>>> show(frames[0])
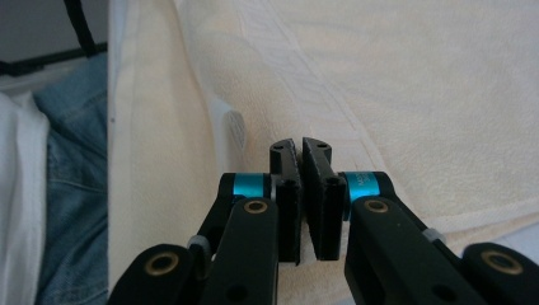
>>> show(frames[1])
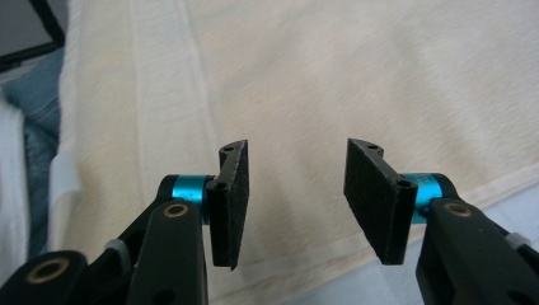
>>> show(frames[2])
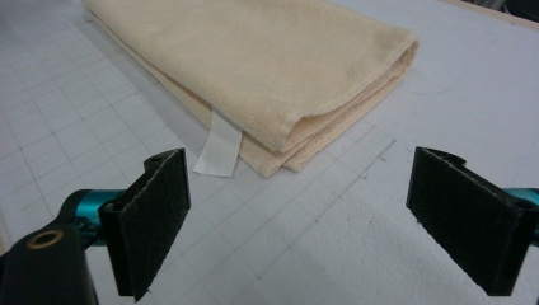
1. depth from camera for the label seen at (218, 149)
about 20.4 cm
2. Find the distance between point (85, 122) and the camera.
about 22.7 cm
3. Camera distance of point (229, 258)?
about 15.5 cm
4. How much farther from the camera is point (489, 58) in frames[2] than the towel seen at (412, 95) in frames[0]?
8.0 cm
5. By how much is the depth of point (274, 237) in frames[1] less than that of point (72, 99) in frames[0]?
19.9 cm
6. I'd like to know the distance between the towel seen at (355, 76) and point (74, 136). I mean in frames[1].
about 17.9 cm
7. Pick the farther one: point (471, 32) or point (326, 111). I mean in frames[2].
point (471, 32)
